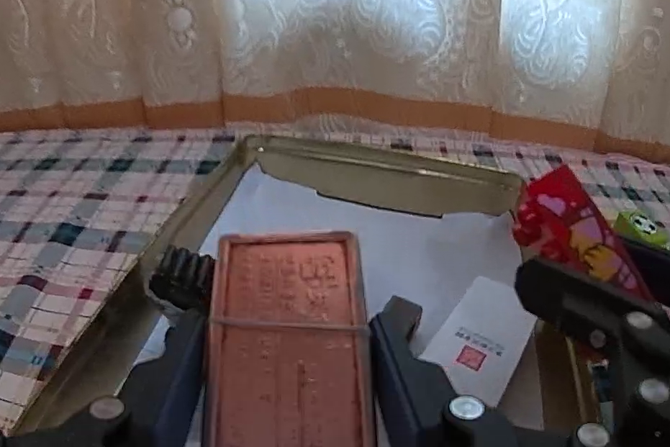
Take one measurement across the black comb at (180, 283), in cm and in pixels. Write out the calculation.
Actual span: about 2.6 cm
Opposite edges: (177, 307), (186, 248)
Span in pixels = sqrt((186 - 177)^2 + (307 - 248)^2) = 60 px
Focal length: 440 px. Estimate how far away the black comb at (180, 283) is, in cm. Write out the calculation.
Distance from the camera = focal length * actual span / span in pixels = 440 * 2.6 / 60 = 19.1 cm
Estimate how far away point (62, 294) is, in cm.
23.8
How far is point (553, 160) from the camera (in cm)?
39.5
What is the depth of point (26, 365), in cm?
19.2
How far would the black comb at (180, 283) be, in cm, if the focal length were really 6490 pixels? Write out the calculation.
Distance from the camera = focal length * actual span / span in pixels = 6490 * 2.6 / 60 = 281.2 cm
